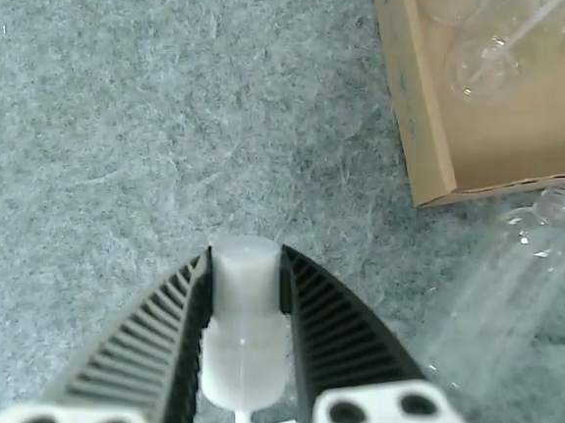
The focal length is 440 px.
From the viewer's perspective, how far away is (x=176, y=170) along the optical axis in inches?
9.52

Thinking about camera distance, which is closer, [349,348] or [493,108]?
[349,348]

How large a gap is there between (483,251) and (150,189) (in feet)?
0.587

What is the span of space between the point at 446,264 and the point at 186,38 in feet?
0.612

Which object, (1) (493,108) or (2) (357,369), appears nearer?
(2) (357,369)

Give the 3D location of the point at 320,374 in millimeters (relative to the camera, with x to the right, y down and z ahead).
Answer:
(7, 32, 87)

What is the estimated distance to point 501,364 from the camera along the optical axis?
0.223m

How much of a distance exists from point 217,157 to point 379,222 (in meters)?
0.094

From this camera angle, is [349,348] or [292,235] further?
[292,235]

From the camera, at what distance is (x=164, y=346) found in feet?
0.305

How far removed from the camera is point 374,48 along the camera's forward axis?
0.242 metres

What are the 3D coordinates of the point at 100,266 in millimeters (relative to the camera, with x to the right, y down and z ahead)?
(-99, 30, 240)

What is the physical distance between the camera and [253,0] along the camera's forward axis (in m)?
0.247

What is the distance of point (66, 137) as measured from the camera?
0.247m

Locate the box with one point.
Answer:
(422,122)

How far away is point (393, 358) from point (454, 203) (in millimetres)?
165

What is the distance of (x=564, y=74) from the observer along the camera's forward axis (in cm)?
24.2

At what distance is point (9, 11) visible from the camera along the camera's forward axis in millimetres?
255
